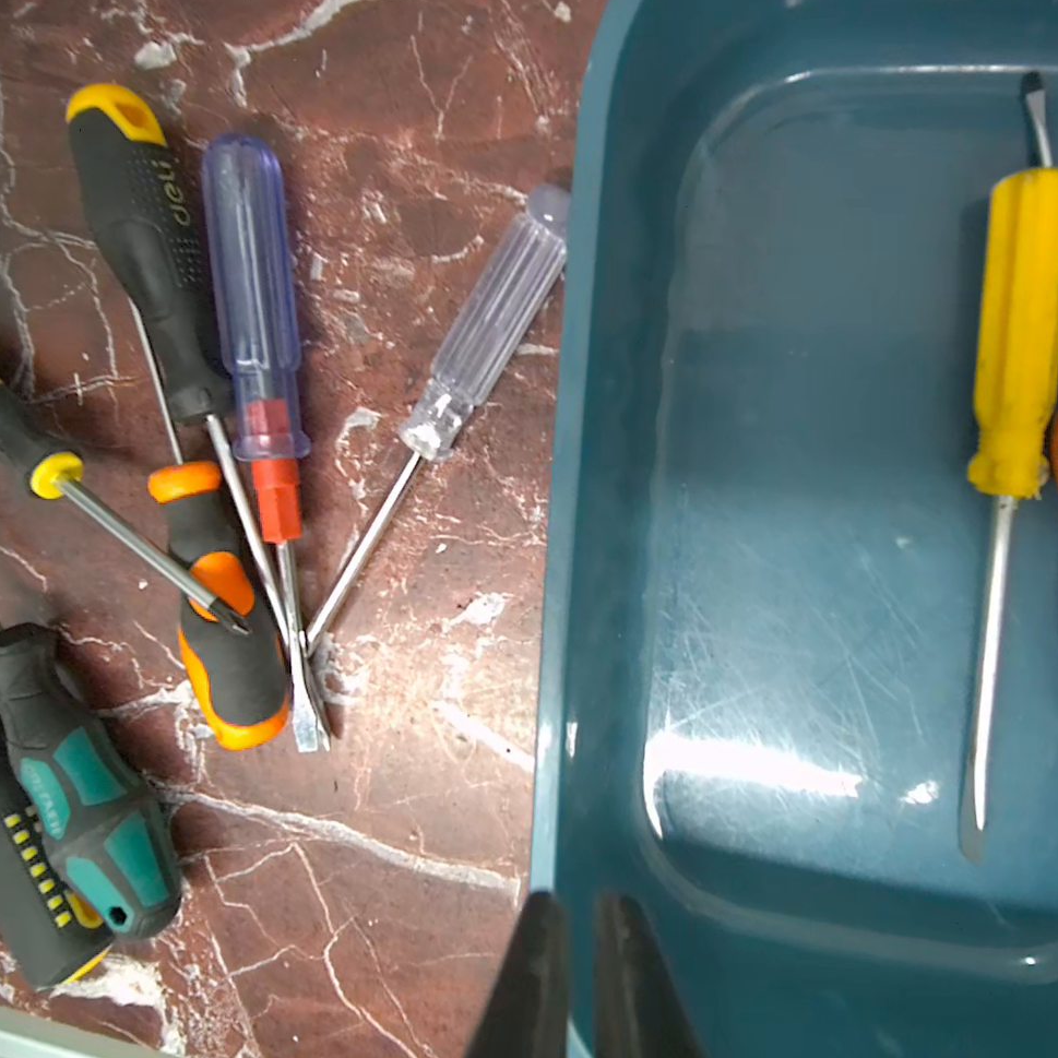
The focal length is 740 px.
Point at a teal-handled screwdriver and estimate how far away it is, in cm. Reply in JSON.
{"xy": [100, 815], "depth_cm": 22.5}
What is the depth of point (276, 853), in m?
0.244
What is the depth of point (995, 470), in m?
0.174
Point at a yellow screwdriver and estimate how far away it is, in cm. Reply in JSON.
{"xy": [1039, 195], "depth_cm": 16.1}
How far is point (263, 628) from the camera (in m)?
0.217
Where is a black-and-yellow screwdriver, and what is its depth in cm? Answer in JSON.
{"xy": [137, 201], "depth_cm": 19.6}
